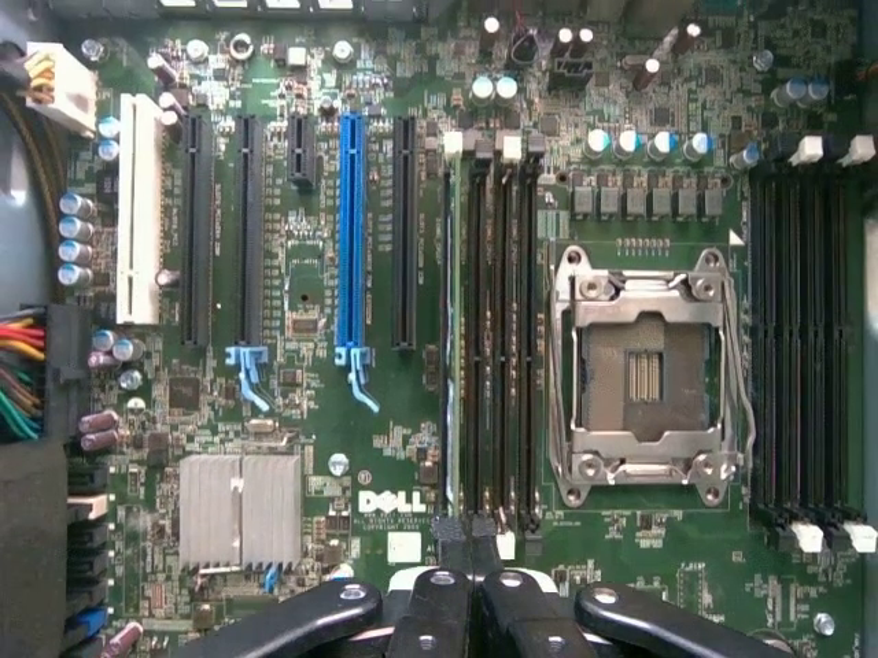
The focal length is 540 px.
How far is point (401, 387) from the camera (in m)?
0.217
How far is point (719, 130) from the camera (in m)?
0.221
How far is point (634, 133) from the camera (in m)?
0.212
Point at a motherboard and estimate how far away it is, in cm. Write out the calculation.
Pixel: (468, 263)
Edge pixels: (94, 335), (859, 328)
Span in the image = sqrt((859 - 94)^2 + (335 - 328)^2) = 765 px
True span: about 30.8 cm
Depth = focal length * true span / span in the image = 540 * 30.8 / 765 = 21.7 cm
